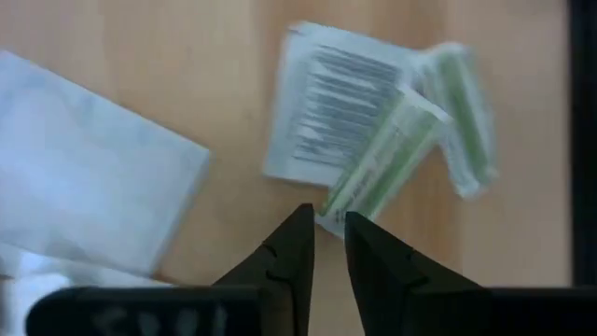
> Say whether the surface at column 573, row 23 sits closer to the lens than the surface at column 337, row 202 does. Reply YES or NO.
NO.
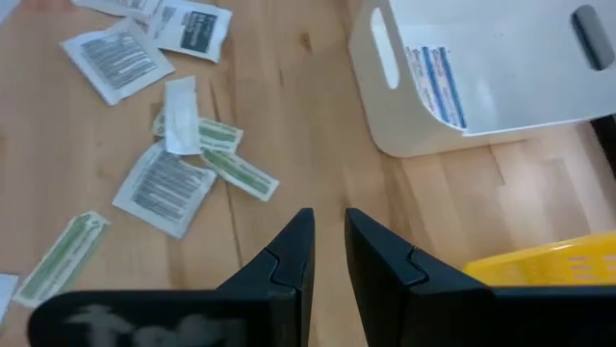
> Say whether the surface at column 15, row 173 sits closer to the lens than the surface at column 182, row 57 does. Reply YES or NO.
YES.
